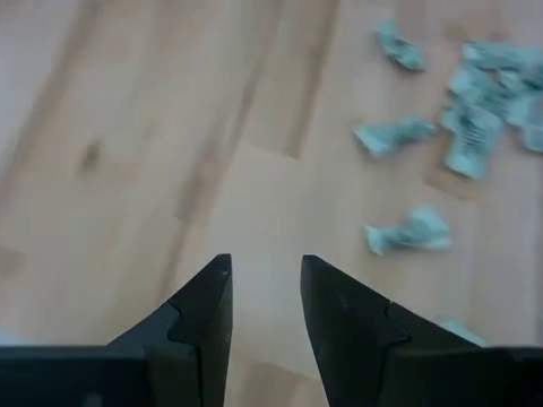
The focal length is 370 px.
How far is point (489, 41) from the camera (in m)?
0.30
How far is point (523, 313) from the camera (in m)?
0.24
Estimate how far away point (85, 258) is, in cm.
21.0
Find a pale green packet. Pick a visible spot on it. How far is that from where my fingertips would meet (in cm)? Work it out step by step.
Where the fingertips would meet: pixel (269, 270), depth ≈ 11.0 cm
Pale green packet: pixel (424, 232), depth ≈ 23.1 cm
Forward = object depth - fingertip depth = 23.1 - 11.0 = 12.1 cm
Right of the fingertips ≈ 11.0 cm
Down from the fingertips ≈ -0.3 cm
Total distance = √(forward² + right² + down²) = √(12.1² + 11.0² + (-0.3)²) = 16.4 cm
